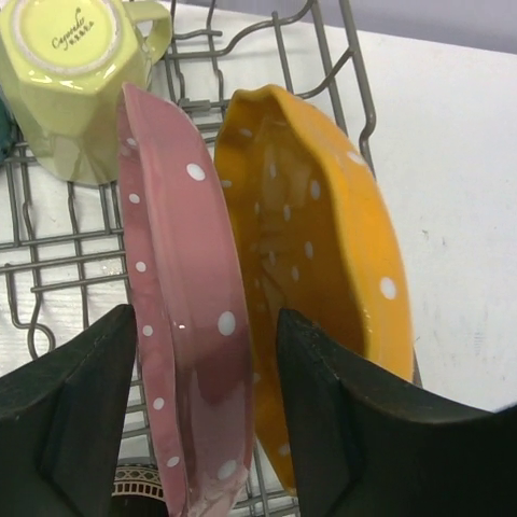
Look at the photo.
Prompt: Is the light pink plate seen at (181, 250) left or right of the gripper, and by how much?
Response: Left 0.6 centimetres.

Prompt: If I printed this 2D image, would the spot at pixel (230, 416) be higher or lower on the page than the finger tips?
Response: Lower.

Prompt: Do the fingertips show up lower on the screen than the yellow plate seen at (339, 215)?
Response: Yes.

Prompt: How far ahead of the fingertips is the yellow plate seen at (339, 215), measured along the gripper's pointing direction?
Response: 1.7 centimetres.

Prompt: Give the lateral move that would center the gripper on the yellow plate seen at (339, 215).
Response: Right 4.1 centimetres.

